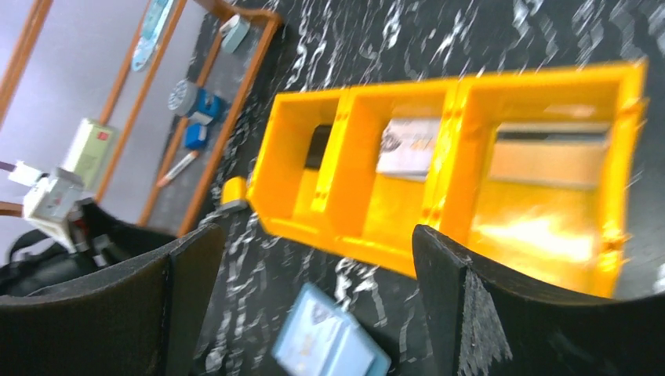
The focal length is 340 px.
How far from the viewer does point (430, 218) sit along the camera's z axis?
278 millimetres

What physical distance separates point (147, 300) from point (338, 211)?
282 mm

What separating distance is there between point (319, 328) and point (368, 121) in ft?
0.81

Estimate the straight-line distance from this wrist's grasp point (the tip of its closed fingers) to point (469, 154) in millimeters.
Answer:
206

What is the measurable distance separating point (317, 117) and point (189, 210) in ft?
1.02

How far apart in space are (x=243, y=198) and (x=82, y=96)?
1.487 ft

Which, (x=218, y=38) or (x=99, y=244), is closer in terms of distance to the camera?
(x=99, y=244)

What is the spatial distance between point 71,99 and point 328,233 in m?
0.65

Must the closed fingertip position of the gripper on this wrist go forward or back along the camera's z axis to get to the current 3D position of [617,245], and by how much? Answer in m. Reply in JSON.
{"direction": "forward", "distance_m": 0.055}

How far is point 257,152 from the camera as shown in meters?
0.57

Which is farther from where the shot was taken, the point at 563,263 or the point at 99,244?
the point at 99,244

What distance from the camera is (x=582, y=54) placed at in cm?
31.1

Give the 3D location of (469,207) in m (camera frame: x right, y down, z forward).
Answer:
(0.129, 0.015, 0.322)

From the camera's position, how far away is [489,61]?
364mm

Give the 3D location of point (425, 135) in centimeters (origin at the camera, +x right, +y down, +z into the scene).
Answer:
(10.0, -6.0, 36.9)

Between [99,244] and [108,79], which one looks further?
[108,79]

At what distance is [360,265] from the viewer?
398mm

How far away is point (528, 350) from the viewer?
0.207ft

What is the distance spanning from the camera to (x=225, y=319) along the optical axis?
51.5cm

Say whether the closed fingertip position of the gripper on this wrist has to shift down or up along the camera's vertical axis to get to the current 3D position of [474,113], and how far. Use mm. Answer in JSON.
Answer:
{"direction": "up", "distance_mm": 86}

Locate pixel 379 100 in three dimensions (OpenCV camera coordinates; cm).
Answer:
(4.8, -9.6, 35.9)

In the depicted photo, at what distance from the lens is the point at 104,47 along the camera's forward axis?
712 millimetres

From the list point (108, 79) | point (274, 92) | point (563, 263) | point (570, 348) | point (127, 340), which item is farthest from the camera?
point (108, 79)

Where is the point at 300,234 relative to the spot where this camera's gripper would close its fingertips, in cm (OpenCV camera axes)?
(-3.1, 3.4, 26.0)

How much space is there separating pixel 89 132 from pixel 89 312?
1.965 ft

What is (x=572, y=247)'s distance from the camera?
0.915 feet

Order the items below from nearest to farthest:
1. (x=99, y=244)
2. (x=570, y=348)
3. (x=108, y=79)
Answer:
1. (x=570, y=348)
2. (x=99, y=244)
3. (x=108, y=79)
